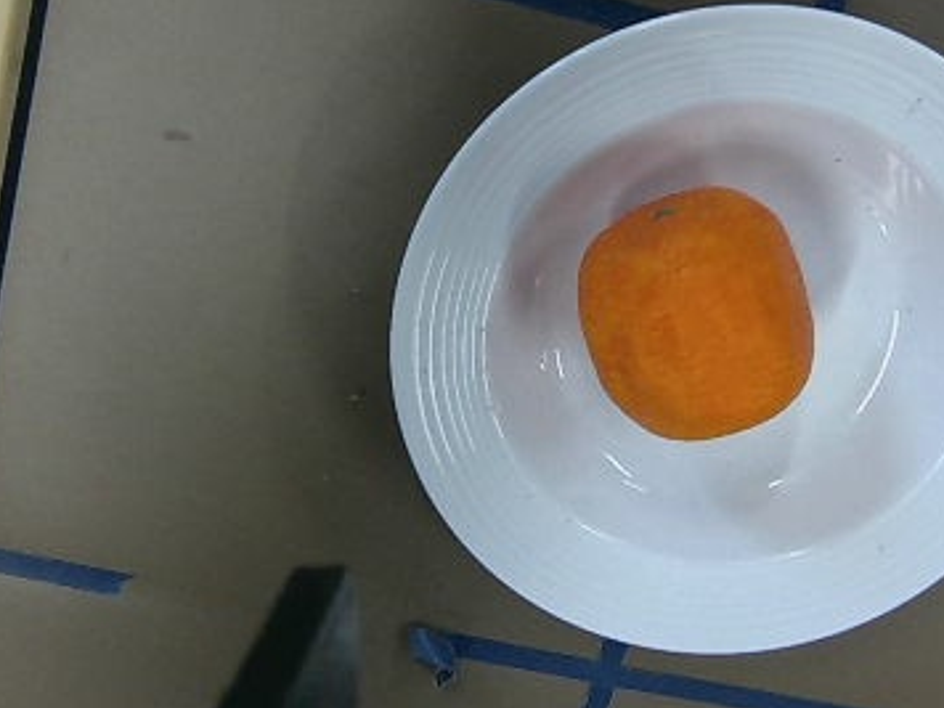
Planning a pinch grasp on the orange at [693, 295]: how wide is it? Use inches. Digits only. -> 2.7
